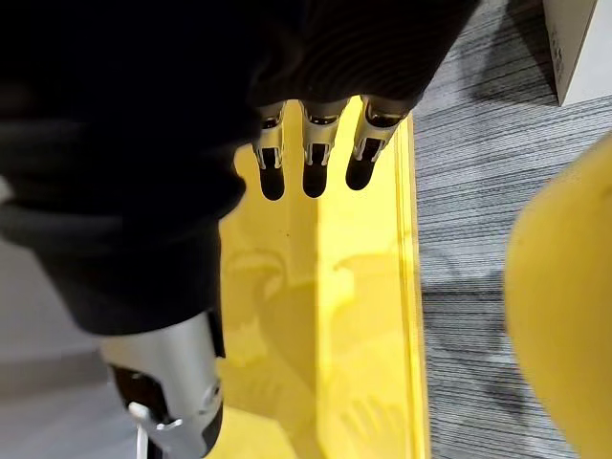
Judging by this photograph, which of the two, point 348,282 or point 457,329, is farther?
point 457,329

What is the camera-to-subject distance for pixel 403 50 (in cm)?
6.3

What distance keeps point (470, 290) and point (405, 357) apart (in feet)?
0.79

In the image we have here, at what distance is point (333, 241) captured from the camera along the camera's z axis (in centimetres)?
46.1

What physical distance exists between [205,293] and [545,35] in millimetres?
746

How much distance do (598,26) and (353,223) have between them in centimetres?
37.7

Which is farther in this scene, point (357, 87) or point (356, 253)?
point (356, 253)

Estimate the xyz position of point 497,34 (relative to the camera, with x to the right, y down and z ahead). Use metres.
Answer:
(0.386, -0.401, 0.552)

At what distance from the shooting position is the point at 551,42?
493 millimetres

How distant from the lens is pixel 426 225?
602 millimetres

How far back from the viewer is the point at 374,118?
10.4 centimetres

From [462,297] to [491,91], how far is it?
0.40 meters

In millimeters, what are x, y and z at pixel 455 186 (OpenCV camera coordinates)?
(314, -109, 577)

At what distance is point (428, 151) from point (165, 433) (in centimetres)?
66.4

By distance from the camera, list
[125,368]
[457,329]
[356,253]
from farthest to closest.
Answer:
1. [457,329]
2. [356,253]
3. [125,368]

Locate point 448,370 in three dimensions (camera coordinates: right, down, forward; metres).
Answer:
(0.283, 0.242, 0.543)

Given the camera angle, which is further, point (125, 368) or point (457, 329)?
point (457, 329)

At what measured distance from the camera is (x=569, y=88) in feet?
1.44

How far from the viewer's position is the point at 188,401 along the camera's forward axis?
0.232 ft

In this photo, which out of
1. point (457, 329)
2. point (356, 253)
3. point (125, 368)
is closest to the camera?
point (125, 368)

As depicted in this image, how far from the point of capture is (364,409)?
1.348 feet

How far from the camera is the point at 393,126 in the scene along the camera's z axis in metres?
0.11

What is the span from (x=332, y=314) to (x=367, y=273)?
0.09 metres
